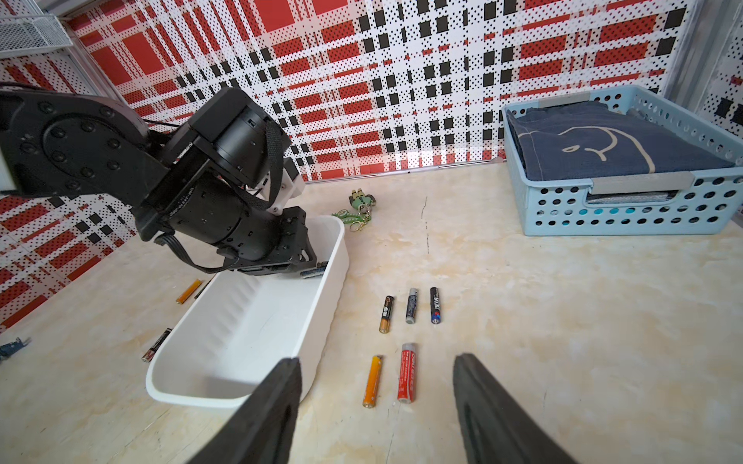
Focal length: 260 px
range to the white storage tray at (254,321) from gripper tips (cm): 31.2
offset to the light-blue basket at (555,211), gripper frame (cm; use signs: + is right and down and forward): [22.0, 3.7, 23.3]
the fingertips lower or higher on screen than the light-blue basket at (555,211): lower
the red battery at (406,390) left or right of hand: right
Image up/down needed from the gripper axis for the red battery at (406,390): down
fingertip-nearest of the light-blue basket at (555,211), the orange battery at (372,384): orange battery
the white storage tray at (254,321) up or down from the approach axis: down
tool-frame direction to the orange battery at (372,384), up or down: down
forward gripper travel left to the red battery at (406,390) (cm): 8.7
